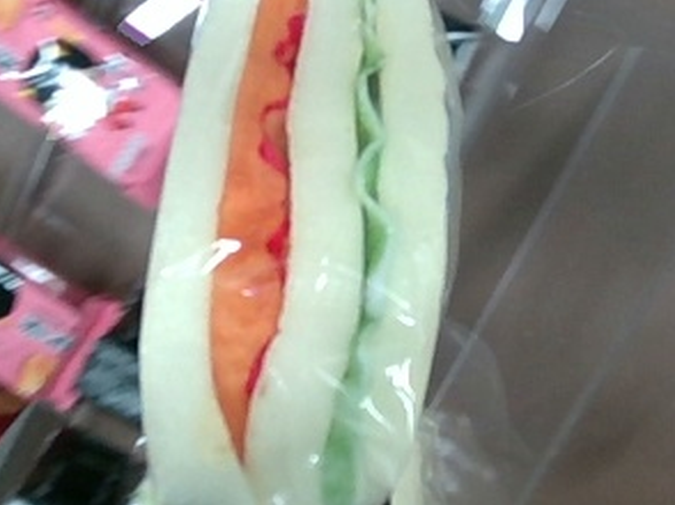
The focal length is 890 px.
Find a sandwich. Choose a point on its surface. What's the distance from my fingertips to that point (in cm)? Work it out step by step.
Where the fingertips would meet: at (303, 484), depth ≈ 15.5 cm
Sandwich: at (295, 294), depth ≈ 13.1 cm
Forward = object depth - fingertip depth = 13.1 - 15.5 = -2.4 cm
Right of the fingertips ≈ 0.0 cm
Down from the fingertips ≈ -3.6 cm
Total distance = √(forward² + right² + down²) = √((-2.4)² + 0.0² + (-3.6)²) = 4.3 cm
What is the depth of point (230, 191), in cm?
13.9
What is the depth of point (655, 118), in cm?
42.4
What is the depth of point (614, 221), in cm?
43.5
